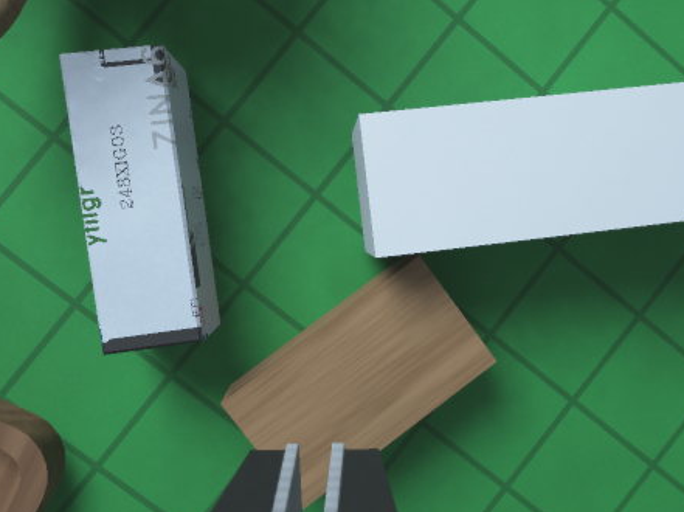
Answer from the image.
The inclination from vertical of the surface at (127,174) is 90°.
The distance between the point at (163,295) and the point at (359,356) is 5cm.
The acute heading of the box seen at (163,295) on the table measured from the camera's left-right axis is 83°.
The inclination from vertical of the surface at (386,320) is 90°.
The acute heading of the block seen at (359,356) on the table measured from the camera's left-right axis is 37°.
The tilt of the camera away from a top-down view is 3°.
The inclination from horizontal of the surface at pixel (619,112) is 0°.
